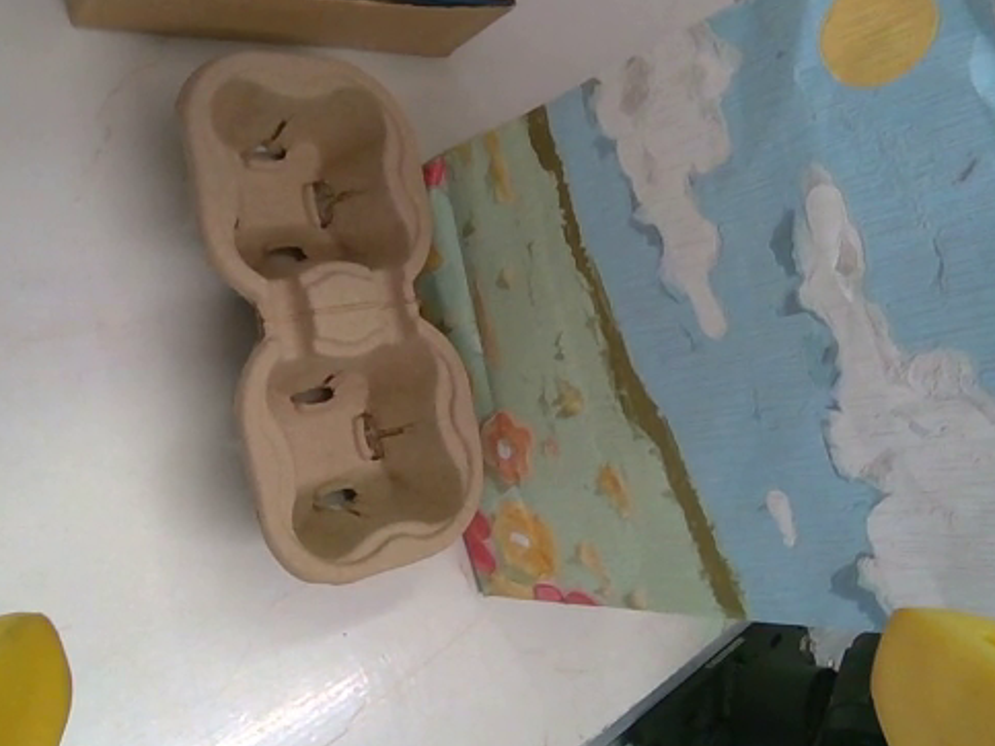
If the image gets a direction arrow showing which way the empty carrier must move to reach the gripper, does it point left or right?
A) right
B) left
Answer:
A)
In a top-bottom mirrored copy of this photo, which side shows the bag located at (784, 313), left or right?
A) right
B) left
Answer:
A)
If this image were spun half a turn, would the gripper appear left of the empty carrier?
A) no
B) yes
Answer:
B)
